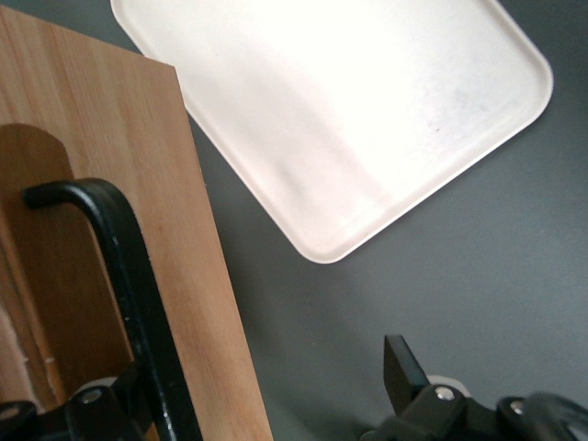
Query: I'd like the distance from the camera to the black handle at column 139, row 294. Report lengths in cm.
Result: ~11.0 centimeters
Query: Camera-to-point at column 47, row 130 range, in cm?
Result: ~13.3 centimeters
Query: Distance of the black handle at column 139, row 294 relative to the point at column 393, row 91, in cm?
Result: ~28.5 centimeters
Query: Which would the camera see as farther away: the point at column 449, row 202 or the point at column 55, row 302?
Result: The point at column 449, row 202
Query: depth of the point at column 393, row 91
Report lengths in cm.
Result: ~31.8 centimeters
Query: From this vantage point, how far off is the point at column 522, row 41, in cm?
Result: ~27.9 centimeters
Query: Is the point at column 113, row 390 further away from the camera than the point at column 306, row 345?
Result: Nope
